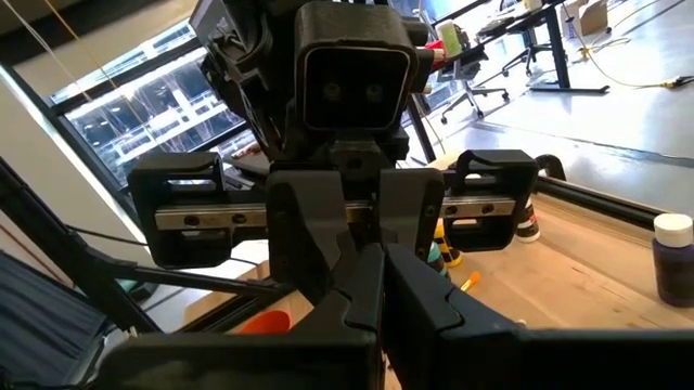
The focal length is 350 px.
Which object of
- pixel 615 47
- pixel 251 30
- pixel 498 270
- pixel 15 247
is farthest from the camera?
pixel 615 47

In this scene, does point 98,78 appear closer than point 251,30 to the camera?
No

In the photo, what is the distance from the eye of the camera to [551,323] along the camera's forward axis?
0.399m

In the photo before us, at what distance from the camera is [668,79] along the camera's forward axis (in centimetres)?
238.6

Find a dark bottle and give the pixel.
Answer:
[671,248]

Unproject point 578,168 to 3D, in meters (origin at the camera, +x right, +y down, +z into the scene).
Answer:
(1.310, -0.154, 2.033)

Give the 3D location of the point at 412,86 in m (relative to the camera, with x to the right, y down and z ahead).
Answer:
(0.028, -0.052, 0.168)

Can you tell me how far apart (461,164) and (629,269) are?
0.379m

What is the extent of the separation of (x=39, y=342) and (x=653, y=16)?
5.927 meters

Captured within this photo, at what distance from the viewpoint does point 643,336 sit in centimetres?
3.5

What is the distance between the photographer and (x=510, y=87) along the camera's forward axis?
11.716 ft

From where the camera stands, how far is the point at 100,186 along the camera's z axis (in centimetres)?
312.8

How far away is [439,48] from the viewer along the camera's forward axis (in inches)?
89.23

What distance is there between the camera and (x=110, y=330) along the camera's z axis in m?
2.874

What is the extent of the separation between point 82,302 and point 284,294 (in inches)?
118.46

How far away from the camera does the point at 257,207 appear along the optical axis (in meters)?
0.161

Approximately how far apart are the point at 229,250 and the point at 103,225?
3671 mm

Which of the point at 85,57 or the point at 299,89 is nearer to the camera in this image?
the point at 299,89
